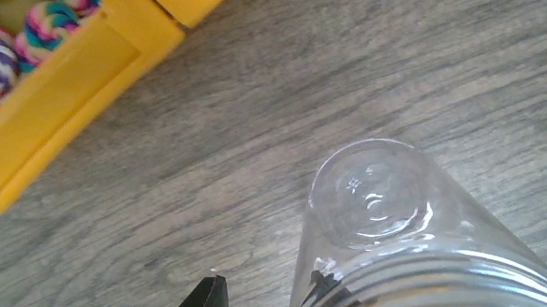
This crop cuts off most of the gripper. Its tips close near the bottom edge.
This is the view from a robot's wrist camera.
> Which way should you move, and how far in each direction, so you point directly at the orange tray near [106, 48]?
Jog 57 mm left and 55 mm up.
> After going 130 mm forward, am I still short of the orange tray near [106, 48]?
nope
